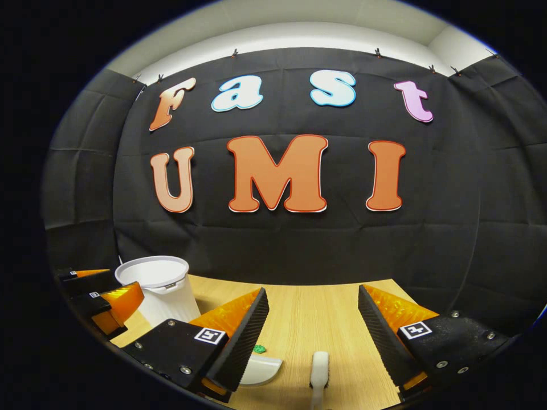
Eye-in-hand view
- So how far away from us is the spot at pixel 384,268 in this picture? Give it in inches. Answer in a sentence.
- Seen from the camera, the spot at pixel 384,268 lies at a depth of 23.9 in.
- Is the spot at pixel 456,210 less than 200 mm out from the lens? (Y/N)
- N.
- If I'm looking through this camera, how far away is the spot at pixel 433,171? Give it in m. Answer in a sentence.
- From where the picture was taken, the spot at pixel 433,171 is about 0.522 m away.
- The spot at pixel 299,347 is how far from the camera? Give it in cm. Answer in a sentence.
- The estimated depth of the spot at pixel 299,347 from the camera is 31.5 cm.
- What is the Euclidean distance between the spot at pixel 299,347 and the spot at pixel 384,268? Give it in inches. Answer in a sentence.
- Measured point to point, the spot at pixel 299,347 and the spot at pixel 384,268 are 20.0 in apart.
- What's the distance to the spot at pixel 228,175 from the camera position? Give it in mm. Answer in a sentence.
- The spot at pixel 228,175 appears at a camera distance of 651 mm.
